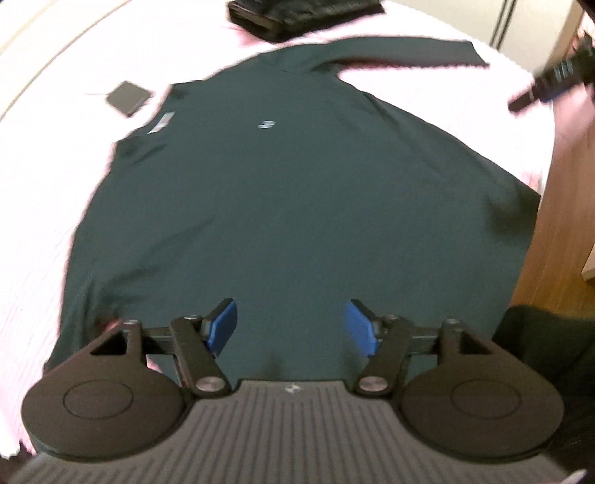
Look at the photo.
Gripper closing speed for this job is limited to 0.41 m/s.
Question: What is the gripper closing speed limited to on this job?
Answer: 0.41 m/s

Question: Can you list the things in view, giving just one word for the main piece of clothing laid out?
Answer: Shirt

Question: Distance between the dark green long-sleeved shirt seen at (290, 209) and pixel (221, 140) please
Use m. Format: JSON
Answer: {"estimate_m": 0.145}

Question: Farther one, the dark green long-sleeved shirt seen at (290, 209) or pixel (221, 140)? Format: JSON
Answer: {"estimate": "pixel (221, 140)"}

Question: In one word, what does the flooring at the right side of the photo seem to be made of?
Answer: Wood

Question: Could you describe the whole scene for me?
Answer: A dark green long-sleeved shirt is spread out on a pale, pinkish-white surface, with a small dark square and a black item lying near it. A gripper with two dark jaws and blue pads reaches in from the bottom of the view. Part of a brown wooden-looking floor shows on the right.

